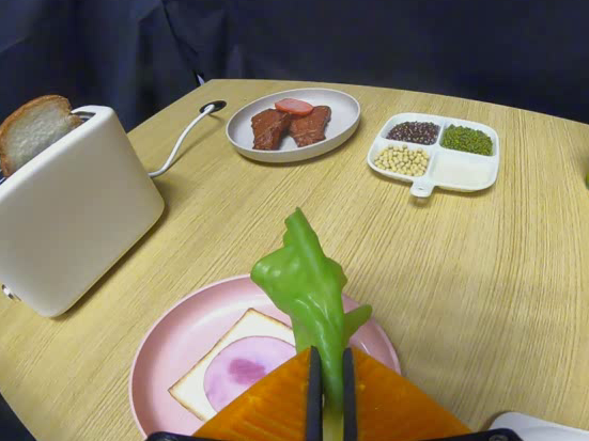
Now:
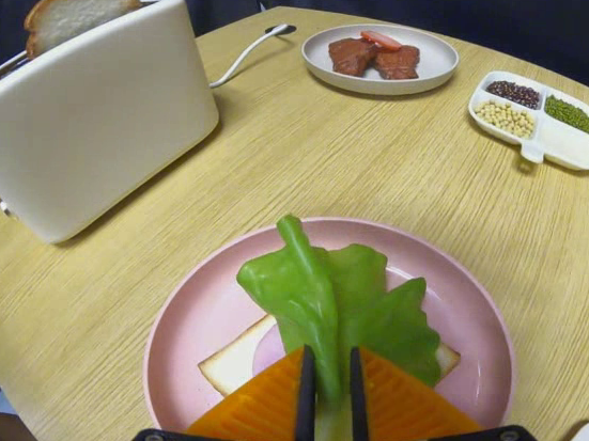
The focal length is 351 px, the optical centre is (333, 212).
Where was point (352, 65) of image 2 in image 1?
[267, 138]
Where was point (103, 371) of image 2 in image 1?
[105, 407]
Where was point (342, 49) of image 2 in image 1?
[261, 122]
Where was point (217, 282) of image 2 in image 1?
[175, 331]
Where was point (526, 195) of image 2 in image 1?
[421, 226]
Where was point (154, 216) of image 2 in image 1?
[126, 287]
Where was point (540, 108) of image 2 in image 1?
[436, 141]
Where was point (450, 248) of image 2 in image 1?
[351, 284]
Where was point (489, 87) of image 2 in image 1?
[389, 132]
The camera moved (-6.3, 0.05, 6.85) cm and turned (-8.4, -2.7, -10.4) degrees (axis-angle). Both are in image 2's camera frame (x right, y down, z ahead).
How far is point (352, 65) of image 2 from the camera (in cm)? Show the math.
Same point in image 1: (267, 138)
Lens distortion: too large to triangulate
Depth by eye ≈ 39.1 cm
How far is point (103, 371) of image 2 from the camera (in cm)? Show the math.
Same point in image 1: (105, 407)
Lens distortion: too large to triangulate
Depth by eye ≈ 18.3 cm
